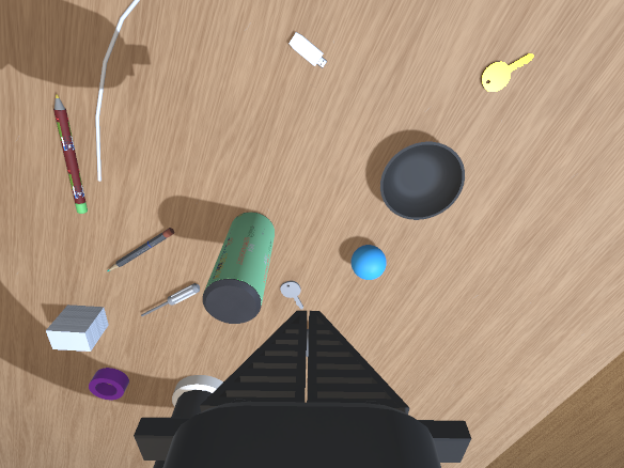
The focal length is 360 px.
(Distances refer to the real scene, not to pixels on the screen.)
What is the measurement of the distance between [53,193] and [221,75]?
243mm

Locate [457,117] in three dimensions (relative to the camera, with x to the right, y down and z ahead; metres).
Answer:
(0.152, -0.122, 0.372)

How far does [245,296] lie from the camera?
0.32 m

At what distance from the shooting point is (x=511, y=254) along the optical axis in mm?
460

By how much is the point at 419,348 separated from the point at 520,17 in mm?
437

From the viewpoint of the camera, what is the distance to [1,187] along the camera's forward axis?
1.373 ft

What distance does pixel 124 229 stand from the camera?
446mm

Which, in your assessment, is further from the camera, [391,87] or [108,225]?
[108,225]

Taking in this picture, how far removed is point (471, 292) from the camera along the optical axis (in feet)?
1.62

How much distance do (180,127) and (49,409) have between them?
0.56 m

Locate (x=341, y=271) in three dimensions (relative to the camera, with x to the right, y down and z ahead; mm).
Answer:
(39, 50, 477)

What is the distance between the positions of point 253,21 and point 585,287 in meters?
0.53

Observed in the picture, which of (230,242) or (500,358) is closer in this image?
(230,242)

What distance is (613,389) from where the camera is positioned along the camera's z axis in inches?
76.73

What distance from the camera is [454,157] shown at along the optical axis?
1.214ft

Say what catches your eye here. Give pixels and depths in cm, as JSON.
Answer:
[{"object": "key", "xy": [501, 73], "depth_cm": 34.6}, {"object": "ball", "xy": [369, 262], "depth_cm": 42.1}, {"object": "bowl", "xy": [422, 181], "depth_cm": 40.5}, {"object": "plug", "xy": [308, 50], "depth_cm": 33.6}, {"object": "pen", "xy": [69, 155], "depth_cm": 38.8}, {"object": "can", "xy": [240, 270], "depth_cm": 33.2}]

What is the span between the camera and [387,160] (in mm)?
397

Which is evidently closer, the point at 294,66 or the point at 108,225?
the point at 294,66
